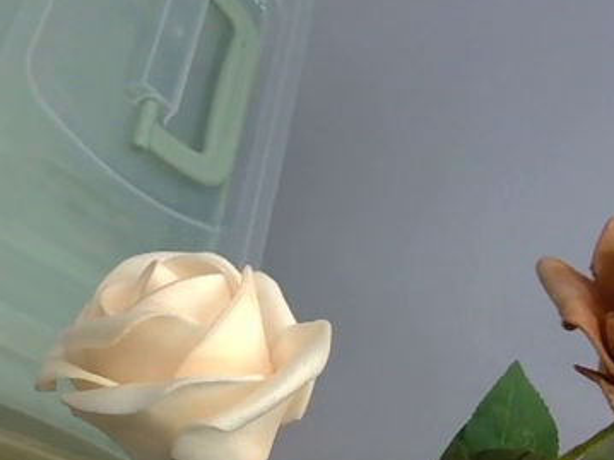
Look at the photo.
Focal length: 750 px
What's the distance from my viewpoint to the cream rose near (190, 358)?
The cream rose near (190, 358) is at a depth of 112mm.

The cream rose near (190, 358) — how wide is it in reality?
The cream rose near (190, 358) is roughly 37mm across.

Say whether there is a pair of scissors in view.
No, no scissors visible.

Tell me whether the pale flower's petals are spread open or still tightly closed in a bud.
Partly open, with outer petals unfurled

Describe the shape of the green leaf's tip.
Pointed

